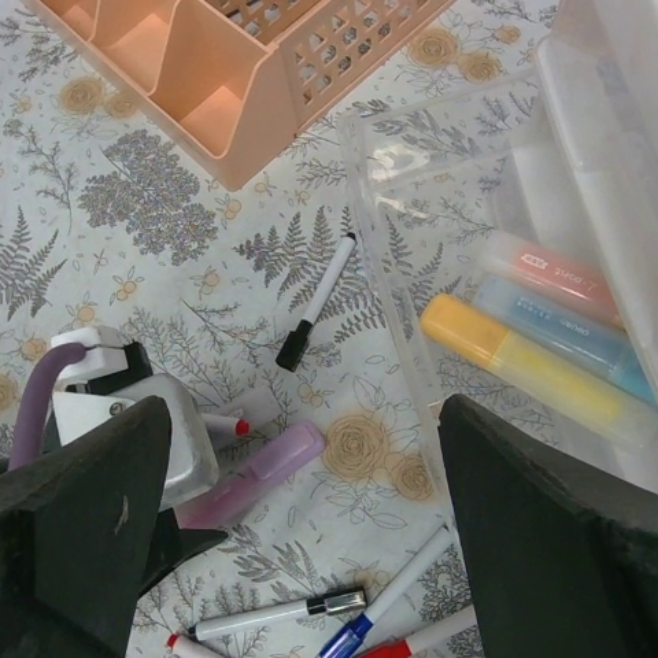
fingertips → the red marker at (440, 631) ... 23.8 cm
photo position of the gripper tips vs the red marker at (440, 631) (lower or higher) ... higher
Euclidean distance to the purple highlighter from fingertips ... 21.4 cm
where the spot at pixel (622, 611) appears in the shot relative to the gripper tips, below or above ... below
